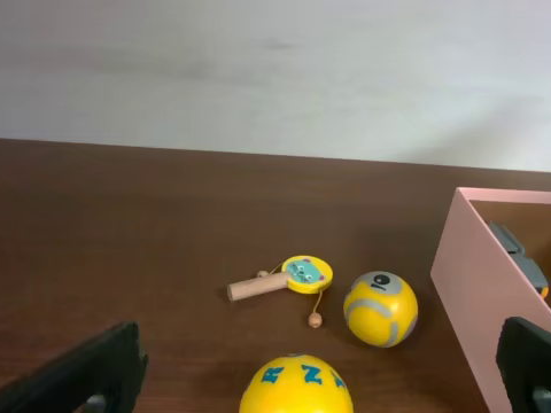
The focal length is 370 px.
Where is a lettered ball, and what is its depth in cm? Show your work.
Pixel: (381, 304)
Edge pixels: (349, 291), (413, 327)
Apparent span = sqrt((413 - 349)^2 + (327 - 291)^2) = 73 px
Actual span ≈ 5.5 cm
Distance from the camera = focal length * actual span / apparent span = 370 * 5.5 / 73 = 27.9 cm
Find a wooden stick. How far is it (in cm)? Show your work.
Pixel: (258, 286)
Edge pixels: (227, 293), (288, 278)
Apparent span = sqrt((288 - 227)^2 + (293 - 278)^2) = 63 px
Actual span ≈ 5.7 cm
Distance from the camera = focal length * actual span / apparent span = 370 * 5.7 / 63 = 33.5 cm
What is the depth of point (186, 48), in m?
0.53
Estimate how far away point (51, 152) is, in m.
0.55
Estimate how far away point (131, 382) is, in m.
0.09
